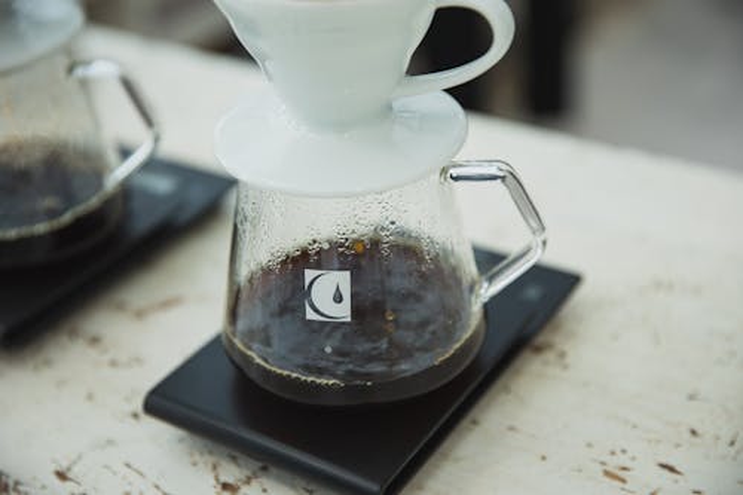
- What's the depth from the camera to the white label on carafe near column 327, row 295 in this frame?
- 26.7 inches
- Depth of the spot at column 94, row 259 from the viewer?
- 32.9 inches
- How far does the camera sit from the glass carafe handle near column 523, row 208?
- 27.7 inches
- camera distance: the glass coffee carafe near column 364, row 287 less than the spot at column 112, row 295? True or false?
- True
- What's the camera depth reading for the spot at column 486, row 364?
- 28.9 inches
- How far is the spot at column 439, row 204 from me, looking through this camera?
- 27.6 inches
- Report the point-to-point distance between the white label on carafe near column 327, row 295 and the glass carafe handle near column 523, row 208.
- 4.0 inches
